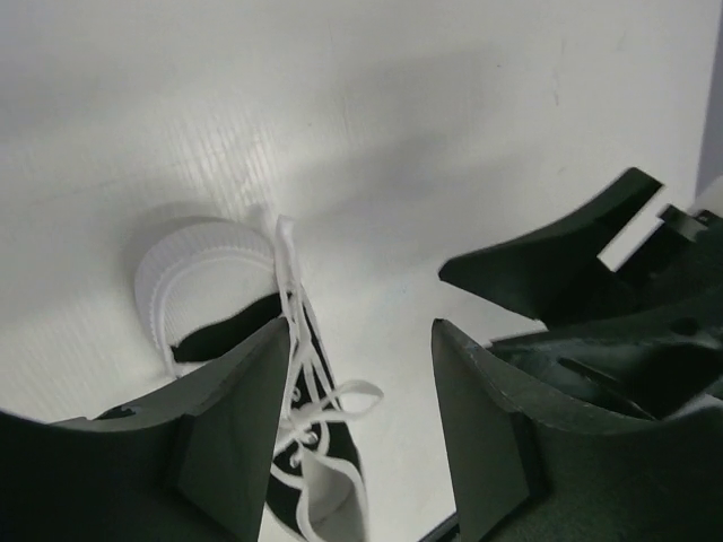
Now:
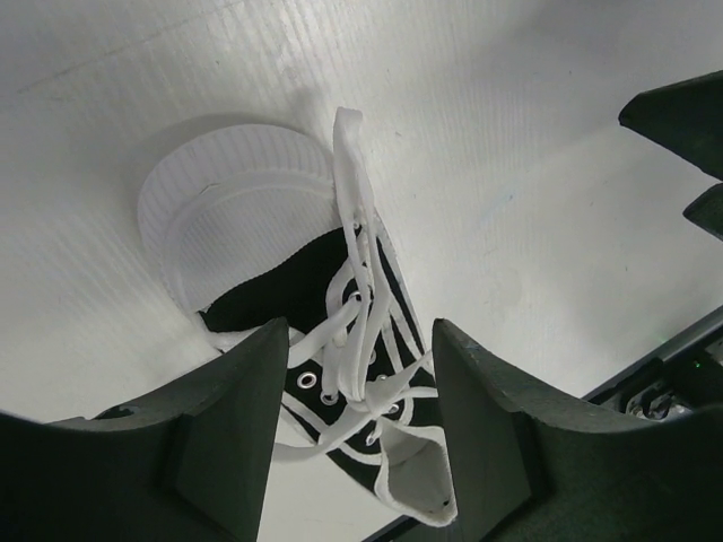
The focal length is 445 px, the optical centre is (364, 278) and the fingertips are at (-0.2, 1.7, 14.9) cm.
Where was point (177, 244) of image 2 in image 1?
[164, 293]
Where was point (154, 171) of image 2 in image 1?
[155, 245]
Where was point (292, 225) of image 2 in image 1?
[245, 286]
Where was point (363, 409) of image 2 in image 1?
[288, 426]
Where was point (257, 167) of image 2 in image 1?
[225, 246]
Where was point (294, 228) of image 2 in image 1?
[246, 289]
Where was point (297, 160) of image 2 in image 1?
[251, 244]
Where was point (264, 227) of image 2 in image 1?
[226, 286]
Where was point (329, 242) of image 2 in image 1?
[269, 303]
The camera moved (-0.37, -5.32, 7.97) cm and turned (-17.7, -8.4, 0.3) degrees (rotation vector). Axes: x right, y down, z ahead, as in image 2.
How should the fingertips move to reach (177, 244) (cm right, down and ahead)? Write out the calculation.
Same point in image 1: (164, 293)
Lens distortion: small
Corrected for the turn = (164, 293) rotated by (17.7, 8.4, -0.3) degrees = (232, 156)
Disparity in y = 156 - 244 = -88 px
Pixels from centre = 156 - 278 = -122 px
Depth = (focal length · move down - pixels from centre · move ahead) / disparity = (445 · (-5.32) - (-122) · 7.97) / (-88) = (-2367.4 - (-972.34)) / (-88) = -1395.06 / (-88) = 15.9 cm
Right of the camera = (x - centre x) · depth / focal length = (177 - 364) · 15.9 / 445 = -6.7 cm
Down from the camera = (y - centre y) · depth / focal length = (244 - 278) · 15.9 / 445 = -1.2 cm
Offset = (right, down, depth) - fingertips = (-6.7, -1.2, 15.9) - (-0.2, 1.7, 14.9) = (-6.5, -2.9, 1.0) cm
Between the fingers? no
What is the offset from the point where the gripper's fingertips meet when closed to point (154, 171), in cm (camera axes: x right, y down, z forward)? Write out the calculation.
Same point in image 1: (155, 245)
Lens distortion: small
Corrected for the turn = (155, 245) rotated by (17.7, 8.4, -0.3) degrees = (218, 106)
Disparity in y = 106 - 171 = -65 px
Pixels from centre = 106 - 278 = -172 px
Depth = (focal length · move down - pixels from centre · move ahead) / disparity = (445 · (-5.32) - (-172) · 7.97) / (-65) = (-2367.4 - (-1370.84)) / (-65) = -996.56 / (-65) = 15.3 cm
Right of the camera = (x - centre x) · depth / focal length = (154 - 364) · 15.3 / 445 = -7.2 cm
Down from the camera = (y - centre y) · depth / focal length = (171 - 278) · 15.3 / 445 = -3.7 cm
Offset = (right, down, depth) - fingertips = (-7.2, -3.7, 15.3) - (-0.2, 1.7, 14.9) = (-7.0, -5.4, 0.4) cm
Between the fingers? no
